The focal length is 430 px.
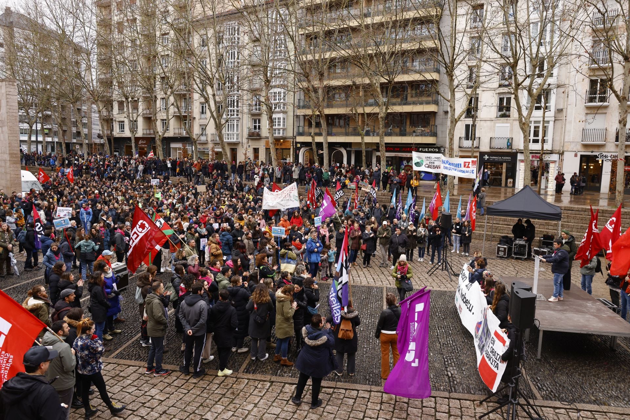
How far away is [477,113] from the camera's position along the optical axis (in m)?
39.5

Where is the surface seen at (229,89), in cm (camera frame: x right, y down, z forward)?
(-644, -913, 3250)

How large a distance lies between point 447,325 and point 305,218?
12054 mm

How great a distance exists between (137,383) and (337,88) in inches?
1569

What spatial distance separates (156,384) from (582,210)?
72.9 feet

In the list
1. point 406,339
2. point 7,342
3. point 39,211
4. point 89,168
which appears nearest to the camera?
point 7,342

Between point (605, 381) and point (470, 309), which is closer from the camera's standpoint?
point (605, 381)

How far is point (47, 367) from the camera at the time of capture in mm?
4699

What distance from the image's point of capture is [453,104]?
82.4 ft

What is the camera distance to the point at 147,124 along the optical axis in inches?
2454

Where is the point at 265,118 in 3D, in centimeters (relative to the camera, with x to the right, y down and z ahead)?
(-593, -1104, 5162)

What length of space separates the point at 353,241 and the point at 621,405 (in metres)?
9.51

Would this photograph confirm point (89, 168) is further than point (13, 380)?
Yes

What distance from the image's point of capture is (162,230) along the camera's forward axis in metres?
12.3

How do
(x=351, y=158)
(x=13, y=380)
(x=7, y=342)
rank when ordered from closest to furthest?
(x=13, y=380) < (x=7, y=342) < (x=351, y=158)

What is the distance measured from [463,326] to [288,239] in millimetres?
7165

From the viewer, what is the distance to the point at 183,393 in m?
7.31

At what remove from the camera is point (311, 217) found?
20.6 metres

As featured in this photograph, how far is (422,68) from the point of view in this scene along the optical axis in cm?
4100

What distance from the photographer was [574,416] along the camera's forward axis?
6820 mm

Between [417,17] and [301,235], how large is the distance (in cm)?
3009

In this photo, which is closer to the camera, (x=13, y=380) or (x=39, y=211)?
(x=13, y=380)

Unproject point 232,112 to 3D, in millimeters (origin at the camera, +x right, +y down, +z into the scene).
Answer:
(-10371, -12240, 53781)
